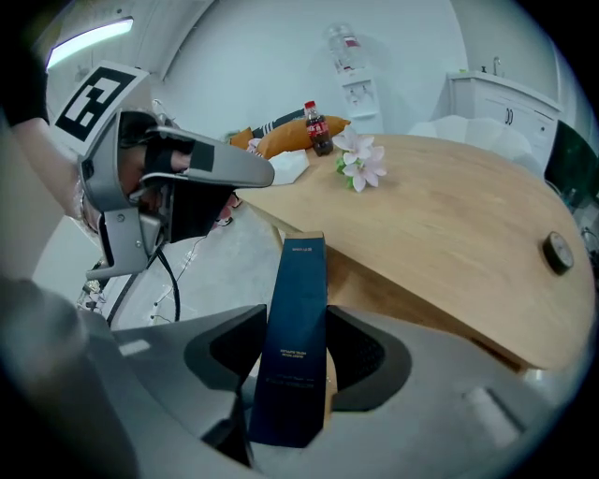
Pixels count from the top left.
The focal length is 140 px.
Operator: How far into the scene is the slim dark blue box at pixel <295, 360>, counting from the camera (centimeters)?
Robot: 7.3cm
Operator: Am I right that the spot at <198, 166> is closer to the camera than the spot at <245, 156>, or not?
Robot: Yes
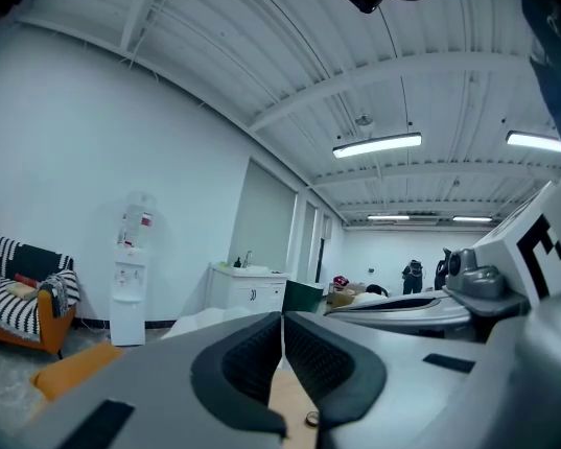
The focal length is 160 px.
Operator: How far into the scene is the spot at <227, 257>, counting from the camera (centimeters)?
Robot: 196.3cm
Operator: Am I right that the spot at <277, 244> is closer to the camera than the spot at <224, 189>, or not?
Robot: No
